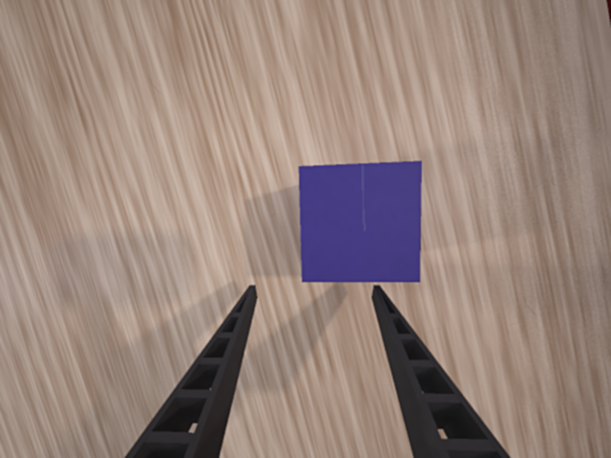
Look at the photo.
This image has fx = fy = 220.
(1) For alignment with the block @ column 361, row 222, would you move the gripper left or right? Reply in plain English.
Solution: To center on the block @ column 361, row 222, the arm must translate right.
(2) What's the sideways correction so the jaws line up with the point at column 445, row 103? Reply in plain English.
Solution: Lining my fingers up with the point at column 445, row 103 takes a sideways move of 7.3 cm to the right.
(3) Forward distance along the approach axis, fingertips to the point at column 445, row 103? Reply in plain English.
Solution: The approach-axis offset between the TCP and the point at column 445, row 103 is 6.0 cm.
